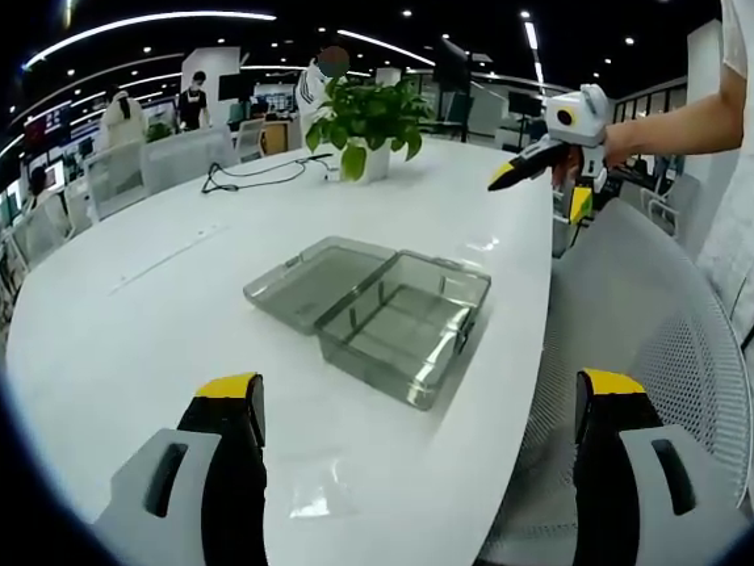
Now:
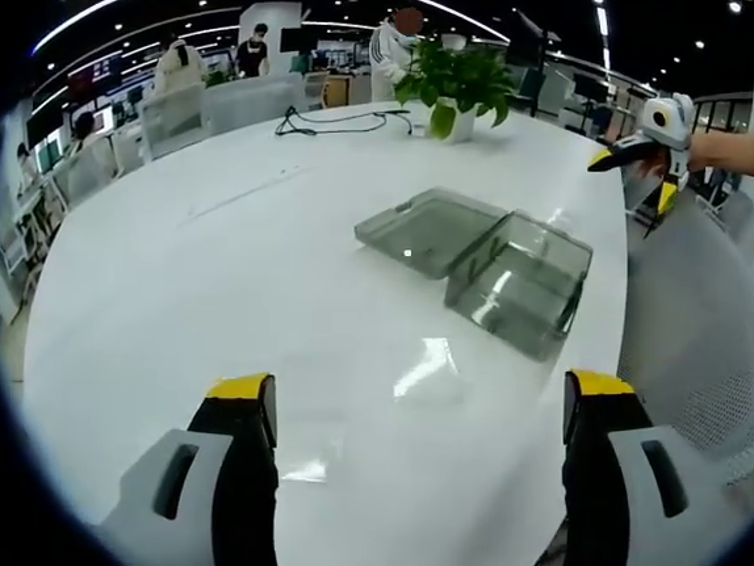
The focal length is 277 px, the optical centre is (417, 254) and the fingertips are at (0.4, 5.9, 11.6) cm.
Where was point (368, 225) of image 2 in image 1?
[256, 285]
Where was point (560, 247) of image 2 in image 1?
[455, 281]
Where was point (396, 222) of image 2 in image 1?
[286, 279]
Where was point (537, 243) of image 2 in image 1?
[433, 279]
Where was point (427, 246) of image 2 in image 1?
[308, 301]
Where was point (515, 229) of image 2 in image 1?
[406, 268]
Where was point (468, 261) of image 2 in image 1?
[345, 313]
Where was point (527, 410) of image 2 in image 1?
[410, 464]
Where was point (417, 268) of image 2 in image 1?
[294, 327]
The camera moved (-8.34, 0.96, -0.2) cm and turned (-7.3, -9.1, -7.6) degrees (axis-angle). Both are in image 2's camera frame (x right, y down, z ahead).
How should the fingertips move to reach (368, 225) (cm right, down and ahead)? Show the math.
Same point in image 1: (256, 285)
Lens distortion: too large to triangulate
Depth by eye ~ 30.2 cm
Right of the camera = (x - centre x) * depth / focal length = (368 - 417) * 30.2 / 277 = -5.3 cm
Down from the camera = (y - centre y) * depth / focal length = (225 - 254) * 30.2 / 277 = -3.2 cm
From the fingertips = (right, down, depth) - fingertips = (-5.3, -3.2, 30.2) - (0.4, 5.9, 11.6) = (-5.7, -9.1, 18.6) cm
If I closed now, would that point be between the fingertips? no
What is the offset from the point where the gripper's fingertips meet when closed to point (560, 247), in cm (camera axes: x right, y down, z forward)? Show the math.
Same point in image 1: (455, 281)
Lens distortion: too large to triangulate
Depth by eye ~ 30.8 cm
Right of the camera ~ 17.6 cm
Down from the camera ~ -0.8 cm
From the fingertips = (right, down, depth) - fingertips = (17.6, -0.8, 30.8) - (0.4, 5.9, 11.6) = (17.2, -6.7, 19.2) cm
If I closed now, would that point be between the fingertips? no
